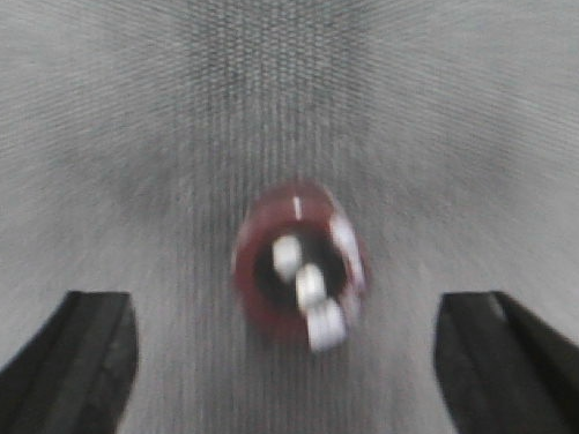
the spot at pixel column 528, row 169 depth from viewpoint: 16.7 cm.
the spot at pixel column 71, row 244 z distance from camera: 17.1 cm.
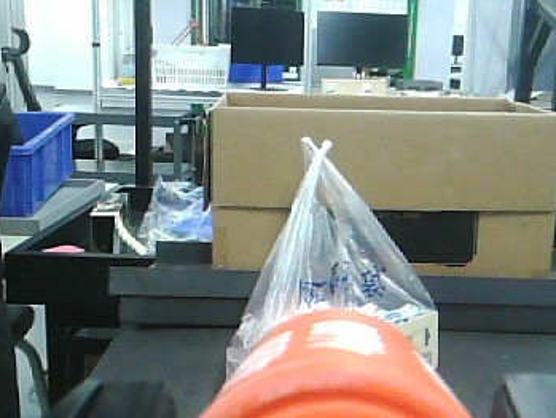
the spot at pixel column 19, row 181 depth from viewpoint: 148.3 cm.
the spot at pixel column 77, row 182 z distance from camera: 180.0 cm.
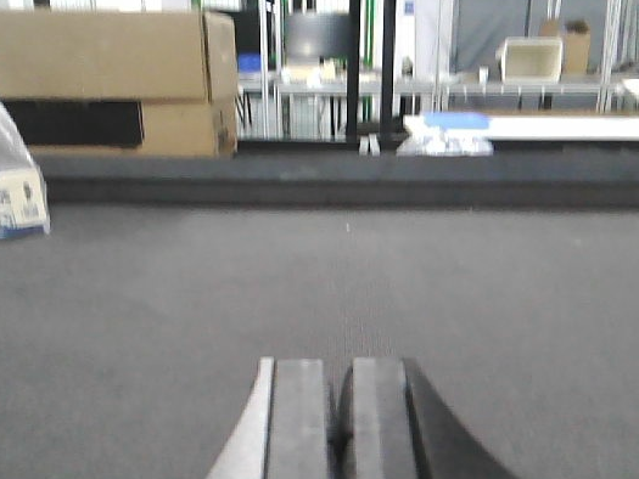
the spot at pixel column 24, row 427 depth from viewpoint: 40.0 cm.
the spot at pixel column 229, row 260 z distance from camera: 69.7 cm.
